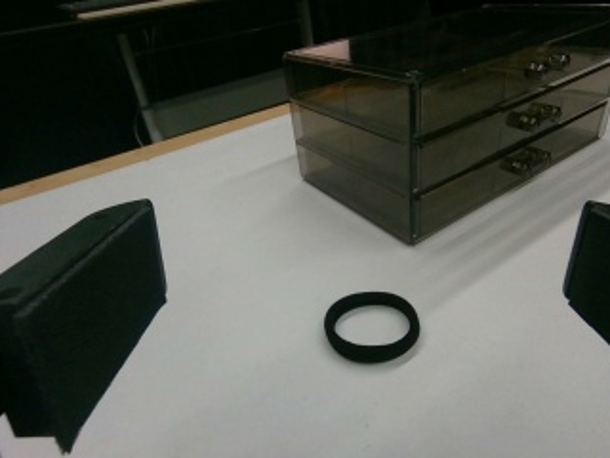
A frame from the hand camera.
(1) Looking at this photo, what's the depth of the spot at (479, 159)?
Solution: 26.0 centimetres
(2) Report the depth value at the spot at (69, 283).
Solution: 6.6 centimetres
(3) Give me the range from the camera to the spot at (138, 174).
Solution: 40.8 centimetres
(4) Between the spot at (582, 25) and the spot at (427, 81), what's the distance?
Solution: 14.6 centimetres
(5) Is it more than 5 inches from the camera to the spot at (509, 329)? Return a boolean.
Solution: true
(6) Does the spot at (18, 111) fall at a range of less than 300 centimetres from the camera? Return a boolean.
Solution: true
